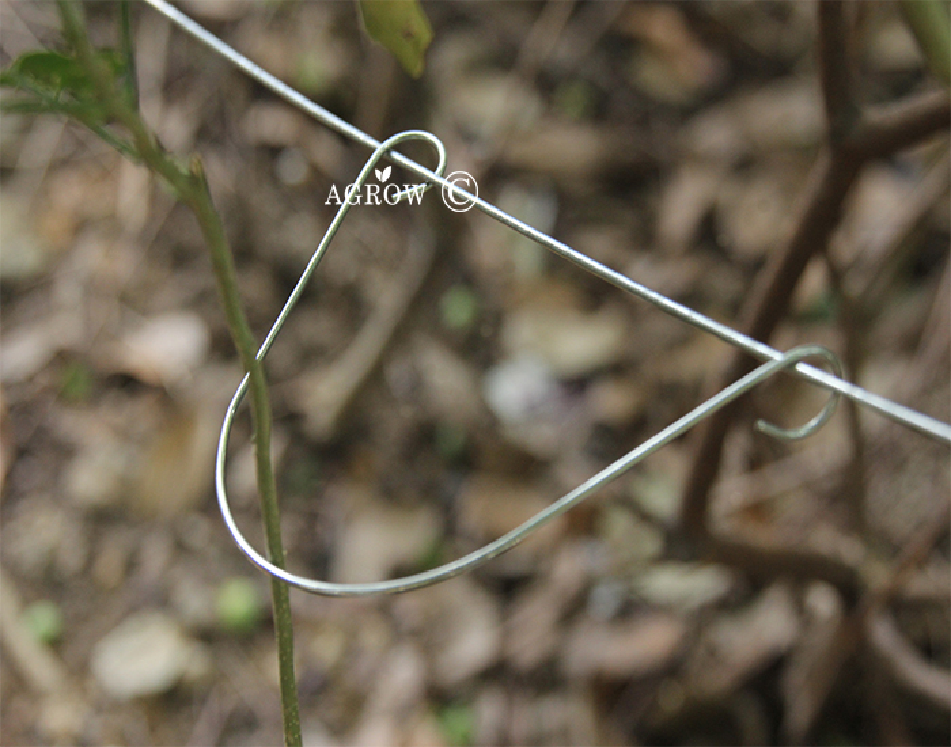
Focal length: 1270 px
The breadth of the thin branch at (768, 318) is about 11 mm.
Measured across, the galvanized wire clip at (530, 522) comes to 83 mm.
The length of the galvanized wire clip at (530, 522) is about 120 mm.
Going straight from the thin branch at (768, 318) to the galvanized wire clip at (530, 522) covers 169 mm.
